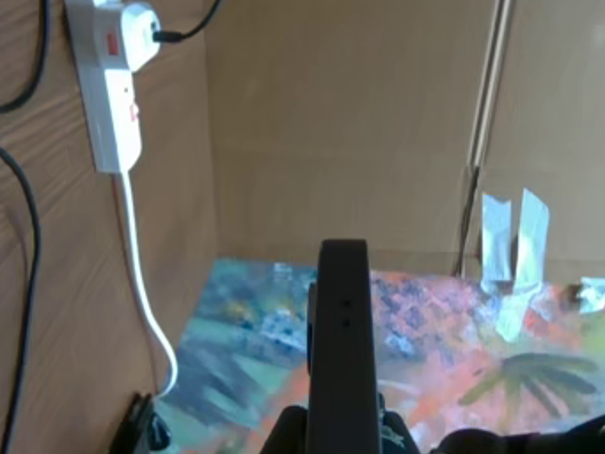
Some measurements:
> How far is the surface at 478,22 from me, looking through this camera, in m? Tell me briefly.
Relative to the camera, the surface at 478,22 sits at a depth of 0.831m.
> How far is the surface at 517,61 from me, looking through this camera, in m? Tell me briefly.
Relative to the camera, the surface at 517,61 sits at a depth of 0.851m.
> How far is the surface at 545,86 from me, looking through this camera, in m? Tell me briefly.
Relative to the camera, the surface at 545,86 sits at a depth of 0.864m.
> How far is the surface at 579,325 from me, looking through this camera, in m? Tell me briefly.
Relative to the camera, the surface at 579,325 sits at a depth of 1.074m.
